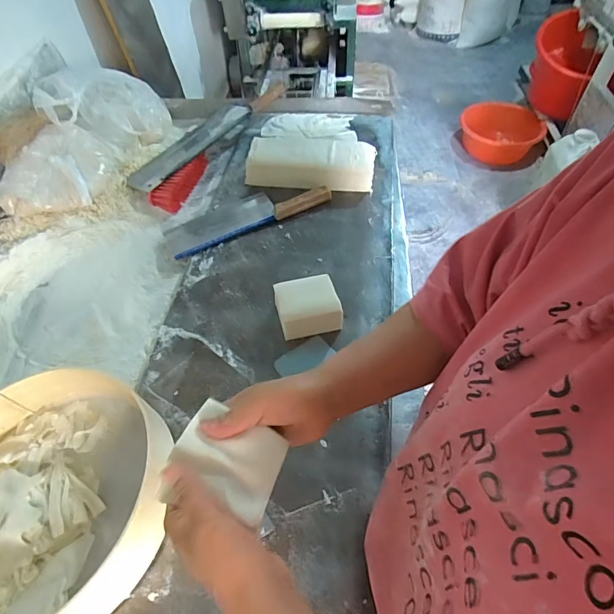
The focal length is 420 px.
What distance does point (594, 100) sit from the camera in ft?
5.57

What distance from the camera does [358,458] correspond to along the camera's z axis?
0.52m

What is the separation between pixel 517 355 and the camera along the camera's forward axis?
24.9 centimetres

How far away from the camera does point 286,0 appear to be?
164.1cm

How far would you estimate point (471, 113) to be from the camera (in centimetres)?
198.0

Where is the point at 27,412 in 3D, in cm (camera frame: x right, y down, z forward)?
(-38.4, 14.5, 57.5)

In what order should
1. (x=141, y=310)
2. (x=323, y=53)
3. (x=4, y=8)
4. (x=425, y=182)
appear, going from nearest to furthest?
(x=141, y=310), (x=4, y=8), (x=425, y=182), (x=323, y=53)

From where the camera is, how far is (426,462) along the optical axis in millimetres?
320

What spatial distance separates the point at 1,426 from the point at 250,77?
6.319ft

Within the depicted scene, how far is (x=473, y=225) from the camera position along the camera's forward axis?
1.72 meters

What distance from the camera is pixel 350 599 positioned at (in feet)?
1.43

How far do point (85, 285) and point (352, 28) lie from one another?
5.865 feet

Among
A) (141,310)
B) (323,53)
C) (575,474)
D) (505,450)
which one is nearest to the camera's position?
(575,474)

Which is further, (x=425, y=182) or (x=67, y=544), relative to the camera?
(x=425, y=182)

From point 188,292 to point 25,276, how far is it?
31.4 centimetres

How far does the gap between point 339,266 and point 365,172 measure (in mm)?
225

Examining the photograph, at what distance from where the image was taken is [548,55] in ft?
6.46

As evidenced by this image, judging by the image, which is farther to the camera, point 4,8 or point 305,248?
point 4,8

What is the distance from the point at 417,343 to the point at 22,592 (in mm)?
490

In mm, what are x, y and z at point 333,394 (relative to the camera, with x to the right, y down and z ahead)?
(24, 80, 381)

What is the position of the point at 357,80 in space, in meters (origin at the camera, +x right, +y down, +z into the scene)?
(0.297, -1.328, 2.452)

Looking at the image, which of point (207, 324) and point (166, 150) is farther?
point (166, 150)

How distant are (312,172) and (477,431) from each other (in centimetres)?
66.2
